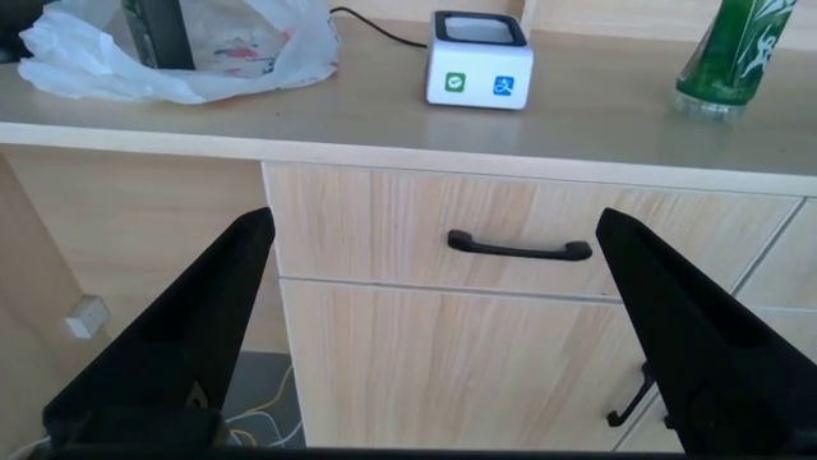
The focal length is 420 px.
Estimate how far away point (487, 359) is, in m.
0.493
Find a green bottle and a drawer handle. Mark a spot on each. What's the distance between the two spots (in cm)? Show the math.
Green bottle: pixel (721, 76), depth ≈ 40.5 cm
Drawer handle: pixel (577, 253), depth ≈ 37.9 cm
Gap in the image plane ≈ 23.4 cm
Depth gap = 40.5 − 37.9 = 2.6 cm
Distance = √(gap in the image plane² + depth gap²) = √(23.4² + 2.6²) = 23.5 cm
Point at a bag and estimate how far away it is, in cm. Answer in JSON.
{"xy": [264, 42], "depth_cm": 50.2}
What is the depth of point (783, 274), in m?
0.414
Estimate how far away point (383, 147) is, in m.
0.334
